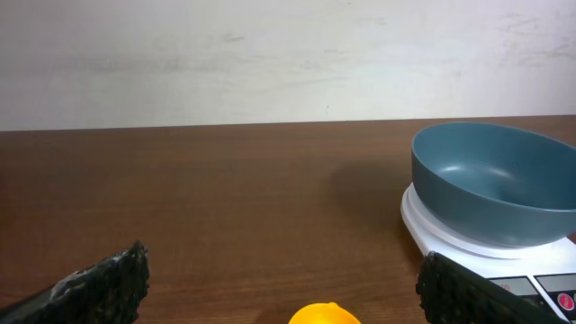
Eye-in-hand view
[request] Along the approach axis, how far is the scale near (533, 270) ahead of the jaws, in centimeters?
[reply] The scale near (533, 270) is 12.6 cm ahead.
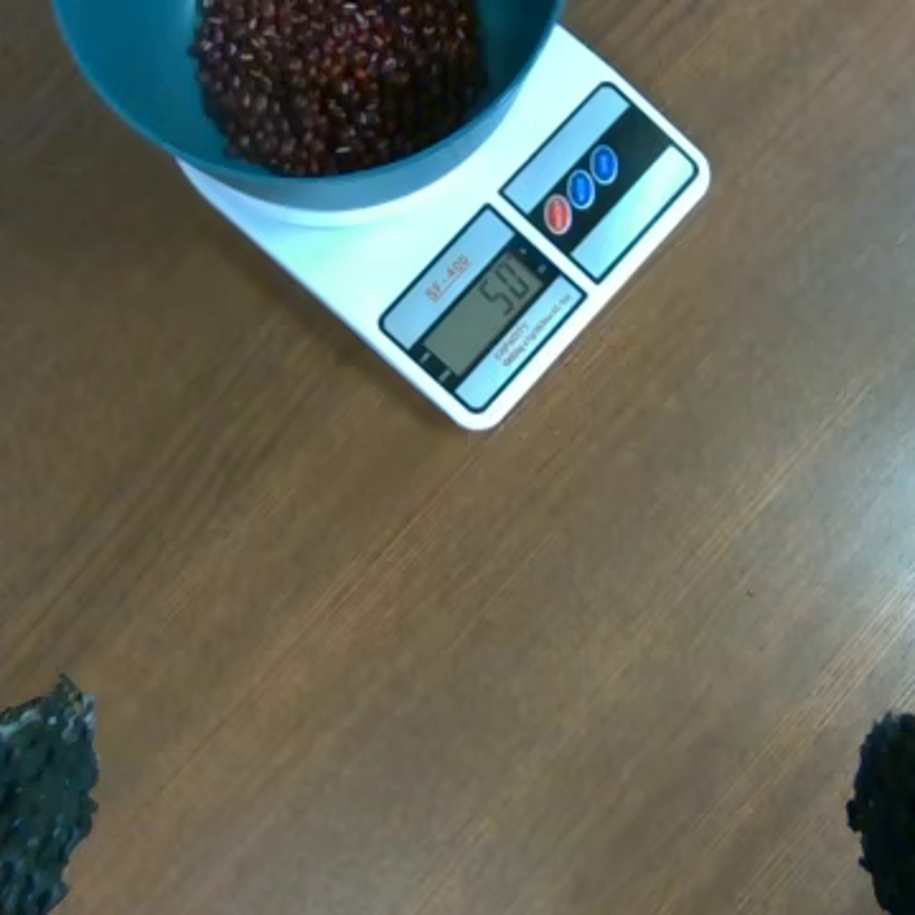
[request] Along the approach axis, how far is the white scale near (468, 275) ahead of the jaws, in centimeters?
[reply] The white scale near (468, 275) is 26.1 cm ahead.
